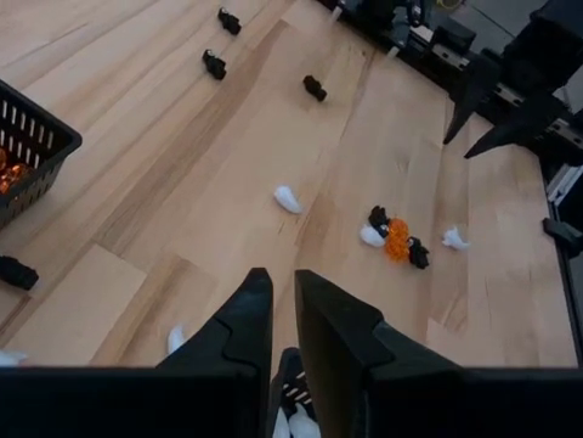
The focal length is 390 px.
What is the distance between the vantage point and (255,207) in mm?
339

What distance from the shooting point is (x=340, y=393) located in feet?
0.239

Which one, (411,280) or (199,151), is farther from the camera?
(411,280)

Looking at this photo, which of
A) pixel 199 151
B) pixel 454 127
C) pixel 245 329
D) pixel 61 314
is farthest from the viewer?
pixel 454 127

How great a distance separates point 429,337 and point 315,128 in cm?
24.0

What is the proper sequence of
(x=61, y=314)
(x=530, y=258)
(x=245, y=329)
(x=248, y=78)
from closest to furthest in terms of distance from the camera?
(x=245, y=329) → (x=61, y=314) → (x=248, y=78) → (x=530, y=258)

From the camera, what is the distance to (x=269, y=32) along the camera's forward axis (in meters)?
0.503

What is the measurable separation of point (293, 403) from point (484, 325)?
0.240m

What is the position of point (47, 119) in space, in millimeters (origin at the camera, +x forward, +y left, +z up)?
(226, 148, 60)

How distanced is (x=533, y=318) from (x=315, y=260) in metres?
0.273

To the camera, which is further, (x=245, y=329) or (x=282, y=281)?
(x=282, y=281)

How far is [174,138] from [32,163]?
0.387 ft

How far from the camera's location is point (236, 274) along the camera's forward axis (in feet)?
0.969

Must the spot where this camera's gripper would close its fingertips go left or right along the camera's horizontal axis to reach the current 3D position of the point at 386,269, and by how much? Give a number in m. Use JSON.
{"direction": "right", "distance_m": 0.088}

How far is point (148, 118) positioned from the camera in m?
0.334

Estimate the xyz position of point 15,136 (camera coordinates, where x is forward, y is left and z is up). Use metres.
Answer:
(0.239, 0.180, 0.054)

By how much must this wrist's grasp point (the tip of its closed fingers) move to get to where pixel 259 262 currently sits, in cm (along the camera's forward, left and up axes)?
(20.2, 2.6, -1.4)

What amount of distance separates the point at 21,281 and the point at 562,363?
19.67 inches

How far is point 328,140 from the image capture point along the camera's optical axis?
0.440m

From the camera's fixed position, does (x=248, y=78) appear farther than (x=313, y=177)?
Yes

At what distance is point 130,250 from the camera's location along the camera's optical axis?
26.4 cm

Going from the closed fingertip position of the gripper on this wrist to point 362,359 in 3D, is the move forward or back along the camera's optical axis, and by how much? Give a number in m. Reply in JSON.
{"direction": "back", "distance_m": 0.047}

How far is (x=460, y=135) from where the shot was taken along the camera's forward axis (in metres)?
0.597

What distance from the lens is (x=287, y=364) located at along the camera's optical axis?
224 mm

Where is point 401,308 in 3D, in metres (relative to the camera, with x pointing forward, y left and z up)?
(0.359, -0.097, -0.079)

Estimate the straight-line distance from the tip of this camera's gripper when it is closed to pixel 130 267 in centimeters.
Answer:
18.4

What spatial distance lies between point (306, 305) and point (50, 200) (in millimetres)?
237
